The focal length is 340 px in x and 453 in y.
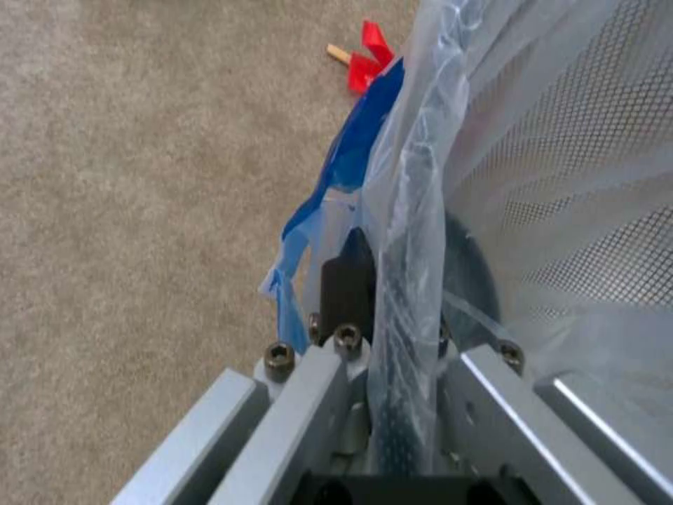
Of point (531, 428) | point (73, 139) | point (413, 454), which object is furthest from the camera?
point (73, 139)

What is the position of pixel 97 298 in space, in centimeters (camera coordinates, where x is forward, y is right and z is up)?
(35.5, -24.9, -3.5)

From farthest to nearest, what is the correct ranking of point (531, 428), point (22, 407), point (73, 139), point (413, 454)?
point (73, 139) → point (22, 407) → point (413, 454) → point (531, 428)

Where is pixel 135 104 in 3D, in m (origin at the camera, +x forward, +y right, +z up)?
(0.414, -0.243, 0.137)

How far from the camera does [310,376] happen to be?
0.083 meters

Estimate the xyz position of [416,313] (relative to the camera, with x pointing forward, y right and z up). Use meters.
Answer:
(0.096, 0.023, -0.013)

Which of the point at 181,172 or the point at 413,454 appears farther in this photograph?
the point at 181,172

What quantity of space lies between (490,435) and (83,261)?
1.358 feet

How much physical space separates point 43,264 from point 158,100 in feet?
0.610

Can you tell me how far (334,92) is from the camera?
0.488 m

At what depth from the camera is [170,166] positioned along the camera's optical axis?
16.05 inches

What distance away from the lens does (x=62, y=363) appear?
335 mm

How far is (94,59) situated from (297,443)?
492 millimetres

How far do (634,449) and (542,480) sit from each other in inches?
0.74

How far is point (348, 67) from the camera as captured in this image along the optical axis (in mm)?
502

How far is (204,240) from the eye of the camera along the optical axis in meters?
0.398

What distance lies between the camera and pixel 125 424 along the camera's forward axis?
0.337 meters

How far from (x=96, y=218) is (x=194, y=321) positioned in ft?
0.450

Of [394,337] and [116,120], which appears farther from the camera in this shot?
[116,120]

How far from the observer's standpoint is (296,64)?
1.589 ft

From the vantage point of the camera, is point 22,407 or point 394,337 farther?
point 22,407

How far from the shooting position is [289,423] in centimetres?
7.2
